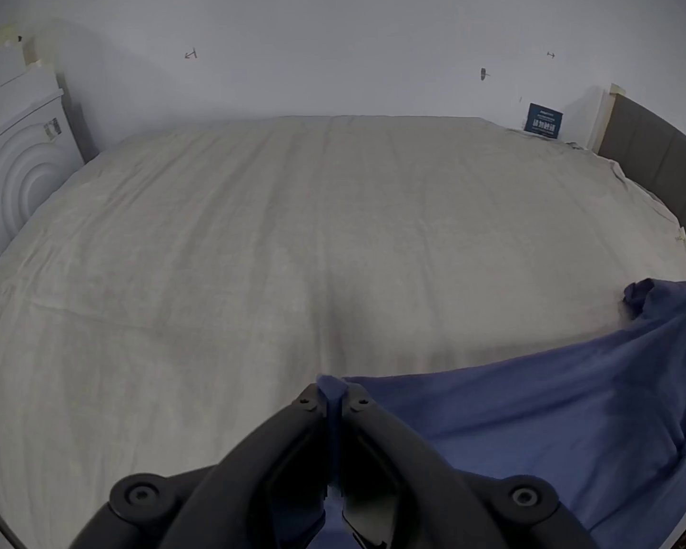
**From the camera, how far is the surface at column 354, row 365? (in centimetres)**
22.5 cm

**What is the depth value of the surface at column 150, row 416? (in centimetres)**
18.1 cm

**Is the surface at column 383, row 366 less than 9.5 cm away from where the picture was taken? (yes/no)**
no

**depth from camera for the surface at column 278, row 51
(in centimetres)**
63.4 cm

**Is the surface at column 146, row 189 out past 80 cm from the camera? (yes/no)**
no

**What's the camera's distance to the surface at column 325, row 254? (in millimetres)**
309 mm

